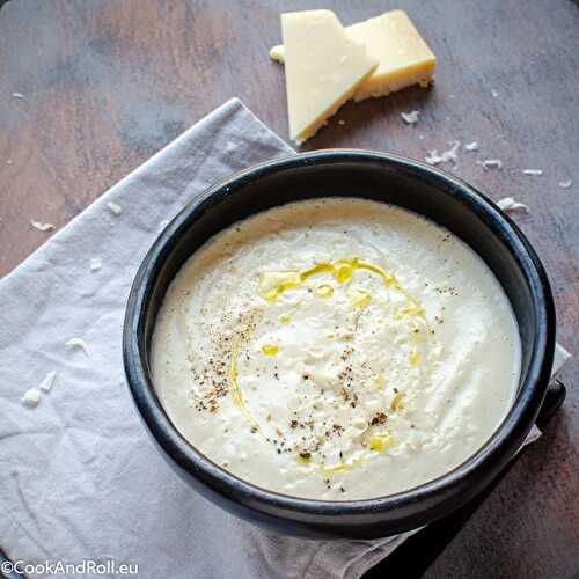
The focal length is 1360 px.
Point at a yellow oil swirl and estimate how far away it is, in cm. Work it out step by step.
Location: (361, 301)
Endpoints: (315, 466), (334, 262)
Size in the image = sqrt((334 - 315)**2 + (466 - 262)**2) = 205 px
Real size ~ 7.7 cm
Distance from the camera = focal length * real size / size in the image = 1360 * 7.7 / 205 = 51.1 cm
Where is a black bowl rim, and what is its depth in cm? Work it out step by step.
Location: (345, 507)
Endpoints: (126, 365), (554, 344)
Size in the image = sqrt((554 - 126)**2 + (365 - 344)**2) = 429 px
Real size ~ 14.7 cm
Distance from the camera = focal length * real size / size in the image = 1360 * 14.7 / 429 = 46.6 cm
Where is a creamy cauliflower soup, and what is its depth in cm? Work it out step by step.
Location: (335, 351)
Endpoints: (154, 347), (519, 354)
Size in the image = sqrt((519 - 154)**2 + (354 - 347)**2) = 365 px
Real size ~ 13.3 cm
Distance from the camera = focal length * real size / size in the image = 1360 * 13.3 / 365 = 49.6 cm
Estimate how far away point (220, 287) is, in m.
0.522
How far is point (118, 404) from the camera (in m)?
0.541
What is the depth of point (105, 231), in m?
0.582
